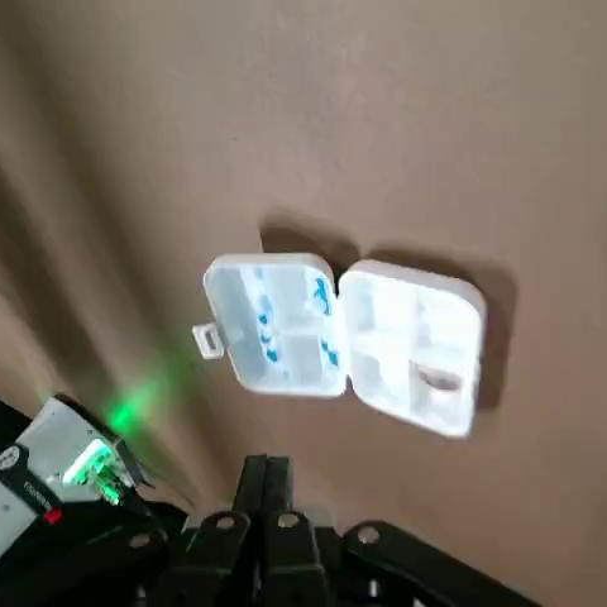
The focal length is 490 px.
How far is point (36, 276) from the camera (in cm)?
52.7
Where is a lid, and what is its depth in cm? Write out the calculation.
Pixel: (402, 328)
Edge pixels: (209, 301), (479, 363)
Size in the image = sqrt((479 - 209)**2 + (363 - 301)**2) = 277 px
Real size ~ 15.8 cm
Depth = focal length * real size / size in the image = 490 * 15.8 / 277 = 27.9 cm
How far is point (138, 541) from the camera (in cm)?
10.1
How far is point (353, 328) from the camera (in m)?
0.278
